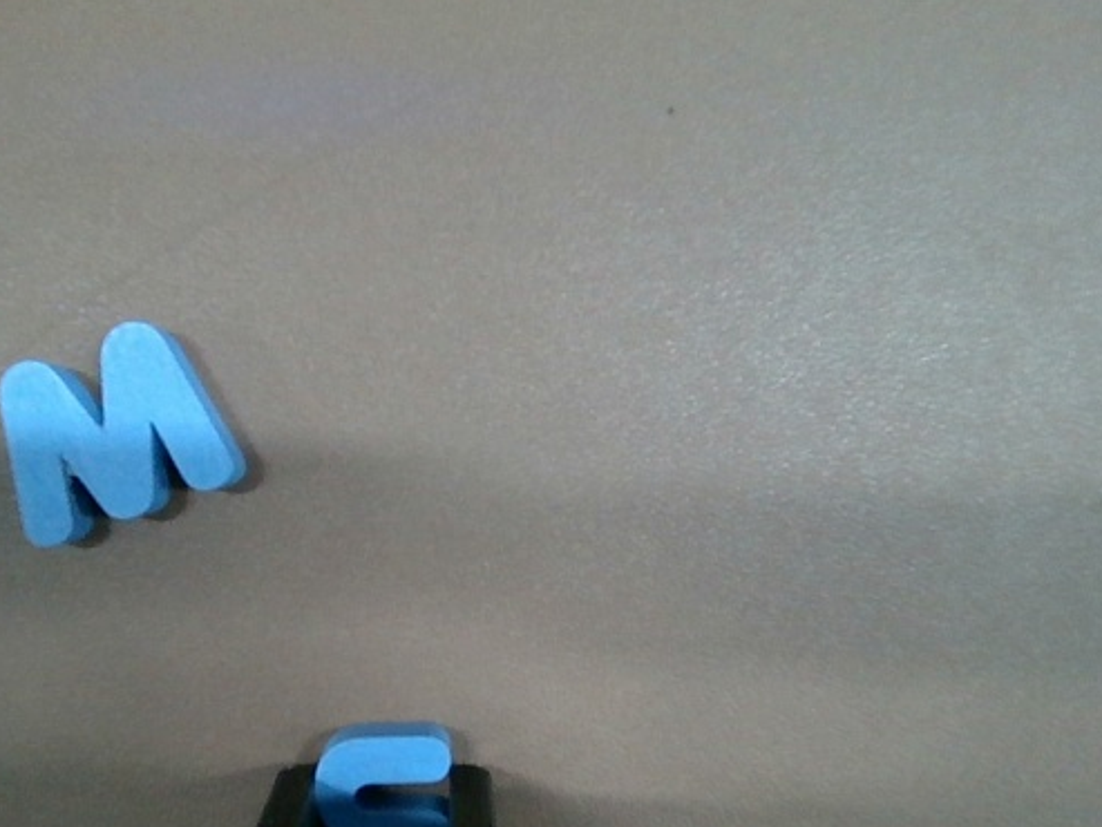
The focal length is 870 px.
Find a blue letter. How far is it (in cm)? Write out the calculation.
Location: (65, 439)
Edges: (12, 464), (206, 394)
Span in pixels = √((206 − 12)² + (464 − 394)²) = 206 px
Real span ≈ 3.6 cm
Depth = focal length × real span ÷ span in pixels = 870 × 3.6 ÷ 206 = 15.2 cm
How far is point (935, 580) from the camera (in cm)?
15.2
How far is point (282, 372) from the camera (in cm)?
15.4
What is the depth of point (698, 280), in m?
0.150
